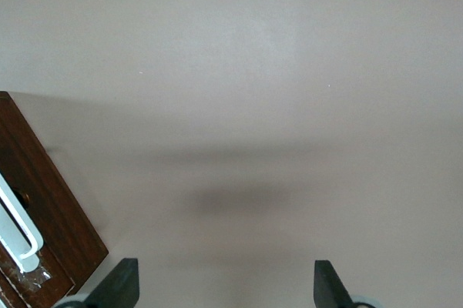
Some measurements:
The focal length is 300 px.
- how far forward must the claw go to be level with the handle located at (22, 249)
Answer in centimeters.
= 20.3
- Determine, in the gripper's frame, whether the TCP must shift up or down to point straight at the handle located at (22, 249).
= down
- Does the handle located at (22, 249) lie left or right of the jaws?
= left
